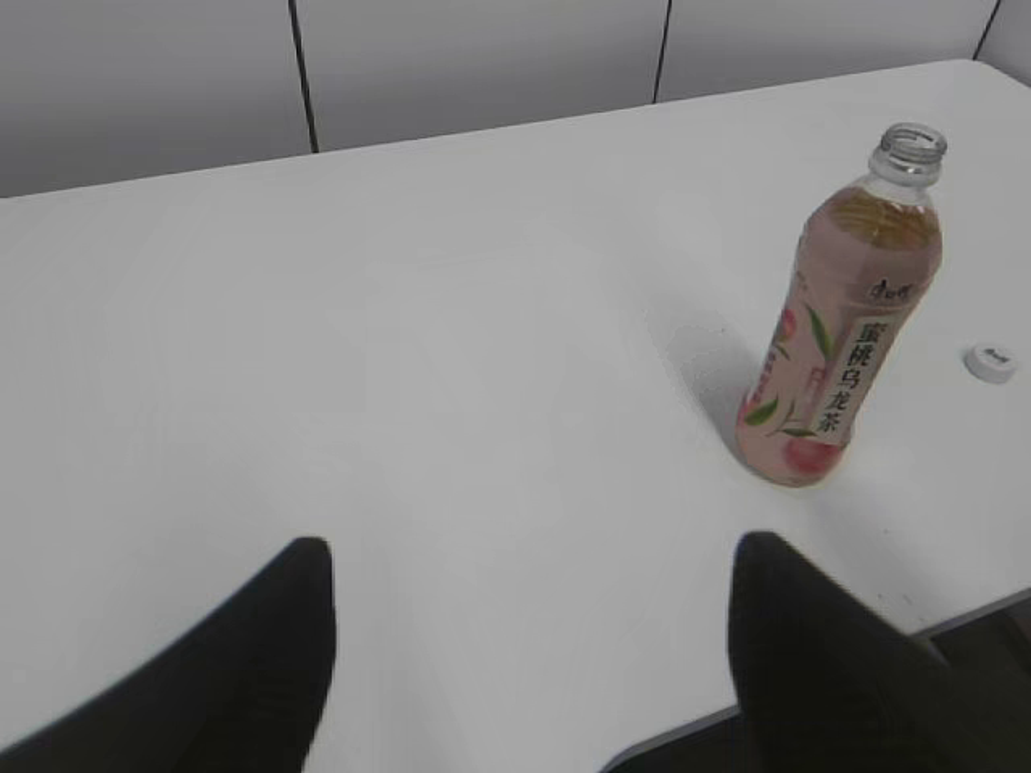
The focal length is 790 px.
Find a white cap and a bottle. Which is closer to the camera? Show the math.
White cap: pixel (989, 361), depth ≈ 53.2 cm
Bottle: pixel (867, 258), depth ≈ 35.8 cm
Comparison: 35.8 < 53.2
Closer: bottle
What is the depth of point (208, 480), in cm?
44.9
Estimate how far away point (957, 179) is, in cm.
71.9
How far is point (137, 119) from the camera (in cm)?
70.7
